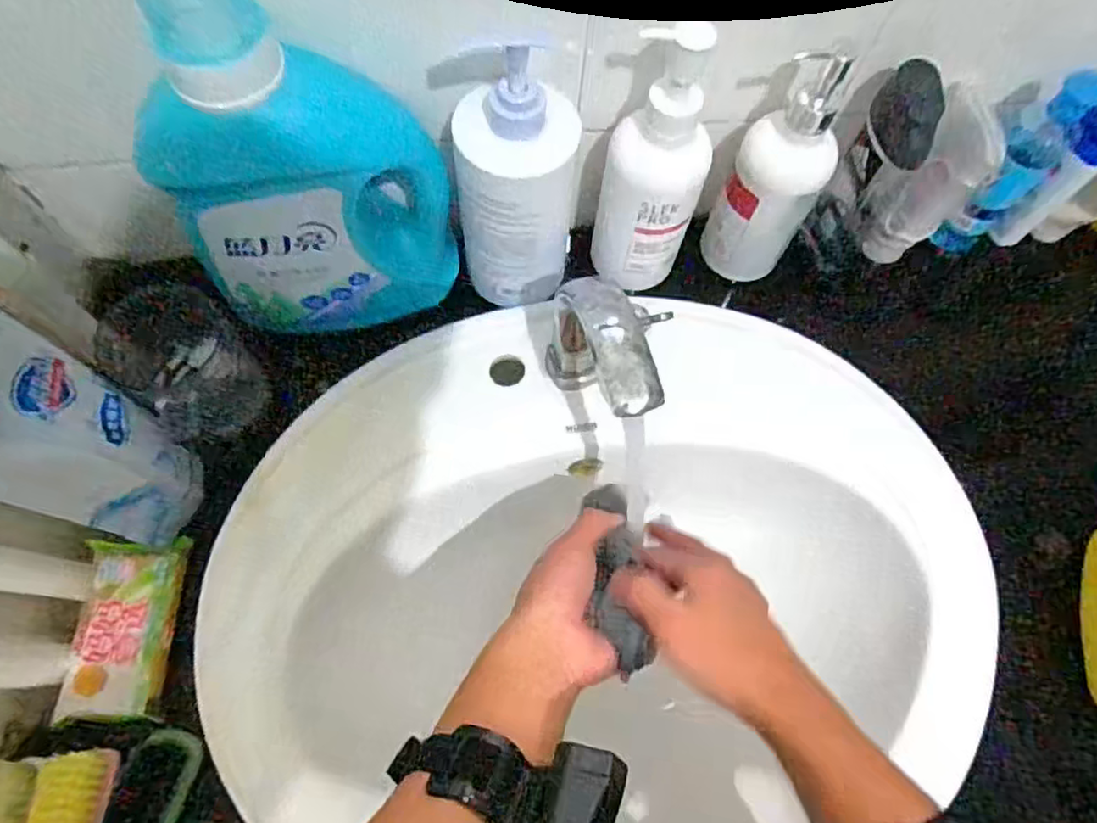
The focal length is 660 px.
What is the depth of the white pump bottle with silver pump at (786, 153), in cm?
49.8
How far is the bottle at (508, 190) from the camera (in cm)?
47.0
